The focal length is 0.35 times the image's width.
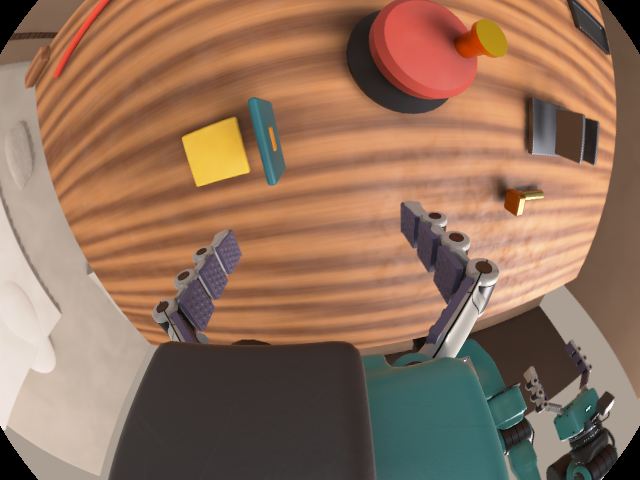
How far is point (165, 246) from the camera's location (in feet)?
1.148

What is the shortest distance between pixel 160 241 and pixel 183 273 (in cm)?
32.6

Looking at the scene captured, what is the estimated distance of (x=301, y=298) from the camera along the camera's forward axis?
0.407 metres

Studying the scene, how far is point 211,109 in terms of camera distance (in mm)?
238

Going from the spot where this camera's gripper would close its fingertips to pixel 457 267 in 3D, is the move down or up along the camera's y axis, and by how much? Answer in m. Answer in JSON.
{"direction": "down", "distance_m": 0.018}

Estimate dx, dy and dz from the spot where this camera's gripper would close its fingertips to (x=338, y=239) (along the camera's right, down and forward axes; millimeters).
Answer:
(31, 6, 191)

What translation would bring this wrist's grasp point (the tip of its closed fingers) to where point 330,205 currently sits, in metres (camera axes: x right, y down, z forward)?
(0.018, -0.042, 0.163)

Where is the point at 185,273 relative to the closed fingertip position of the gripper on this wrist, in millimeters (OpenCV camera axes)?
(-71, 25, -43)

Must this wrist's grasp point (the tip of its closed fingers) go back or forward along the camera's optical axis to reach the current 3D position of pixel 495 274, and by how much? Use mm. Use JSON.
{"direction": "back", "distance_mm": 82}

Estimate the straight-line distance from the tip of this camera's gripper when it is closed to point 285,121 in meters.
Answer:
0.180

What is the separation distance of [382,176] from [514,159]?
25.1 cm

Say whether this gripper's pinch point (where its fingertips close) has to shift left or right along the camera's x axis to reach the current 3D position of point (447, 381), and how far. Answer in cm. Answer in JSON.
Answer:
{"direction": "right", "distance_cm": 2.7}

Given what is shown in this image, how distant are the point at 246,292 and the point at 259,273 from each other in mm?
60

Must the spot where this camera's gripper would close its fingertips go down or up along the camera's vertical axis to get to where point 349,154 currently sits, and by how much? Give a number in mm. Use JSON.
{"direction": "up", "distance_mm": 104}

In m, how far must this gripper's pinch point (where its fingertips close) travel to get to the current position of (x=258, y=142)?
0.098

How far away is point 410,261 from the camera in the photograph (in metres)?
0.363

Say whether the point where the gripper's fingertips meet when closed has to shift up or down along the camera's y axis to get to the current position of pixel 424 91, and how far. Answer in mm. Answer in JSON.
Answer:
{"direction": "up", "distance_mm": 133}

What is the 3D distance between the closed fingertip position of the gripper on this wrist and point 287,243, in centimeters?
20.2

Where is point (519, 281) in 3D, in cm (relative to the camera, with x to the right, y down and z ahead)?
(51.1, 10.6, 40.3)

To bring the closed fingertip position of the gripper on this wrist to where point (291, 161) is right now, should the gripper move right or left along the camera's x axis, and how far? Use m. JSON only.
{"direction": "left", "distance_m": 0.035}
